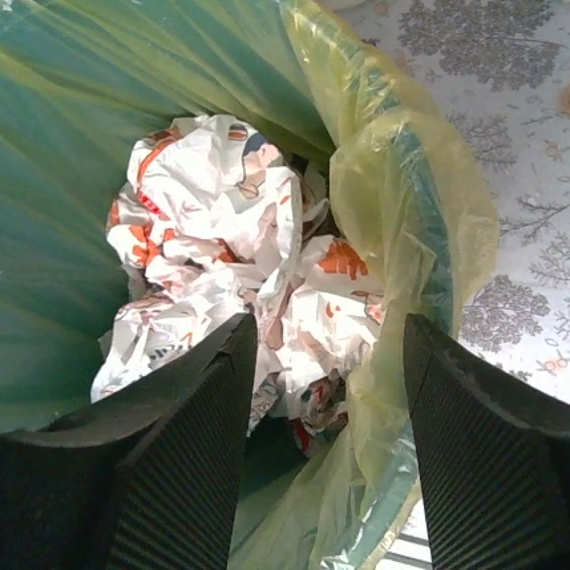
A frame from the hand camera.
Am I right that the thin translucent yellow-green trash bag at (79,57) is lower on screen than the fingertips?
no
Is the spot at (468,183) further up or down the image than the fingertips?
up
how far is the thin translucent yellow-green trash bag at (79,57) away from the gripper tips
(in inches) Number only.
6.8
